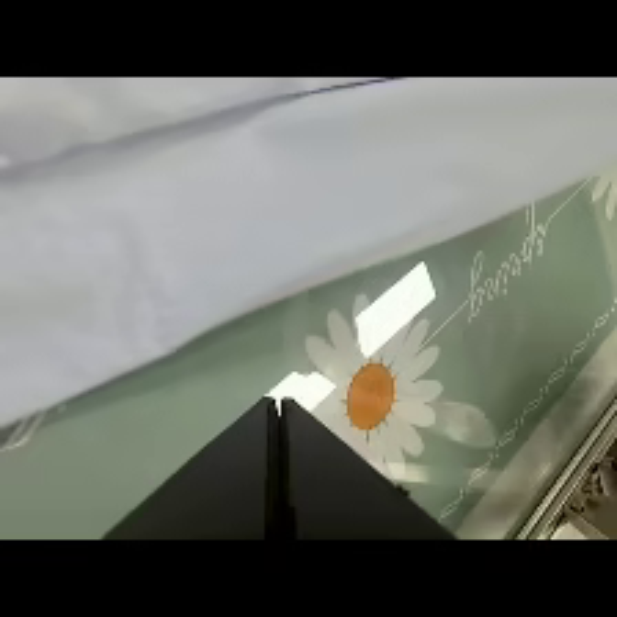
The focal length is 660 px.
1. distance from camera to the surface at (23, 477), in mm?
About 263 mm from the camera.
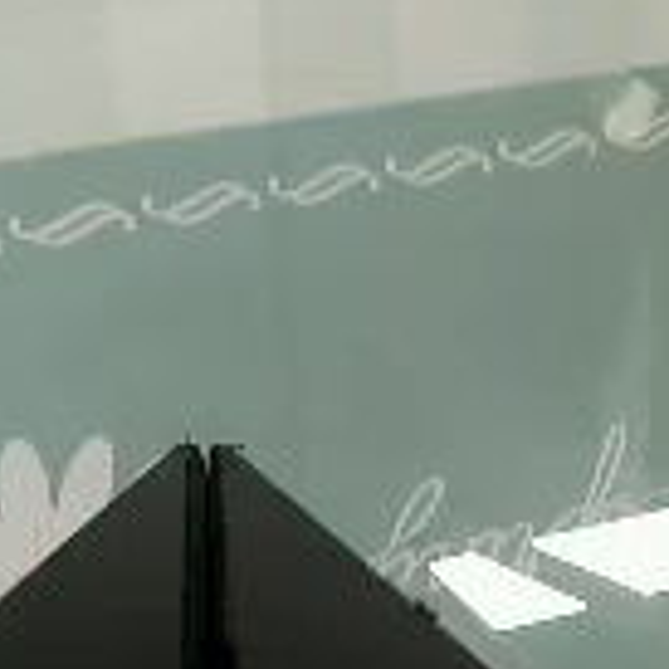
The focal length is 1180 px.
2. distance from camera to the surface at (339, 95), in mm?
About 313 mm from the camera.
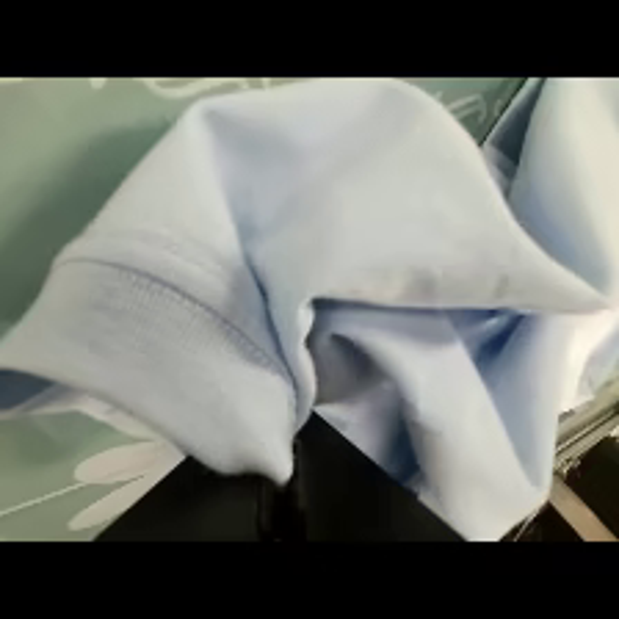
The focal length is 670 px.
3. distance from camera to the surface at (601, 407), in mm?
About 699 mm from the camera.
